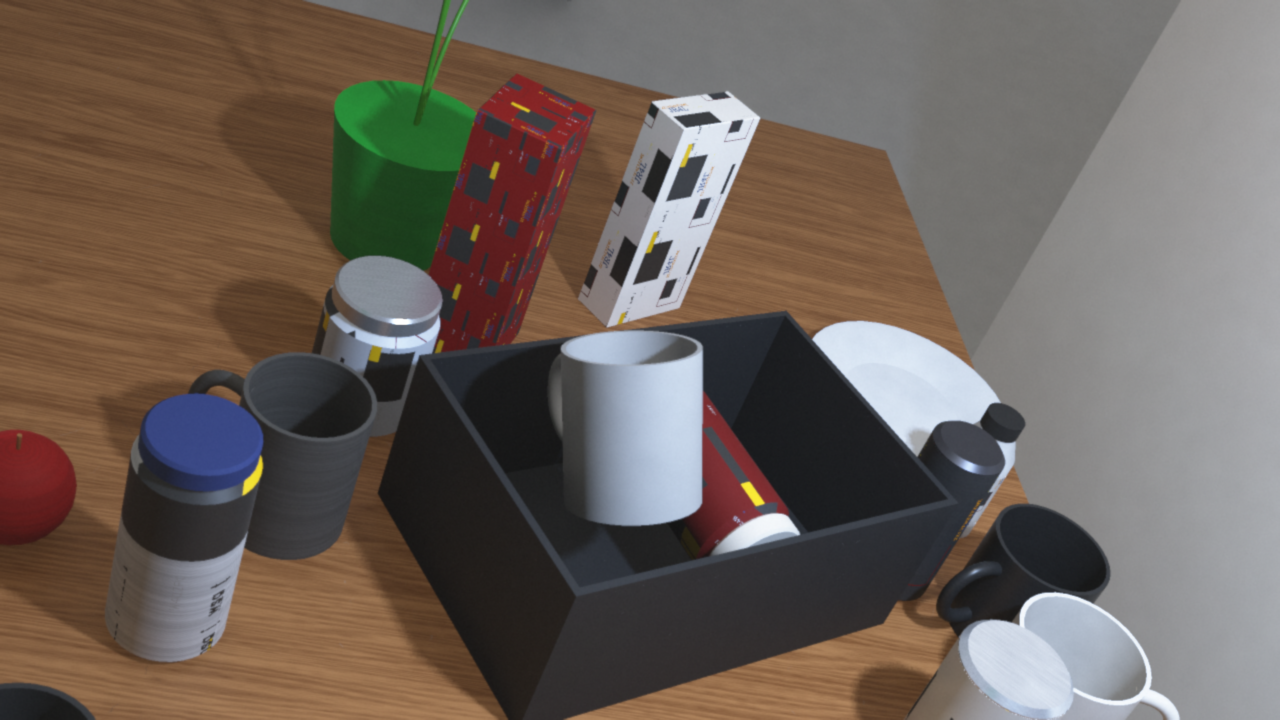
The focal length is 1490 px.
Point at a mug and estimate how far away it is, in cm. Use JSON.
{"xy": [1012, 584], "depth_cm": 101.1}
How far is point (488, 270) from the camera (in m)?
1.05
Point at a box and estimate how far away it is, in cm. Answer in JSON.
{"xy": [505, 211], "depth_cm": 102.6}
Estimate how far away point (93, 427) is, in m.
0.94
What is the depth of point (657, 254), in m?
1.19
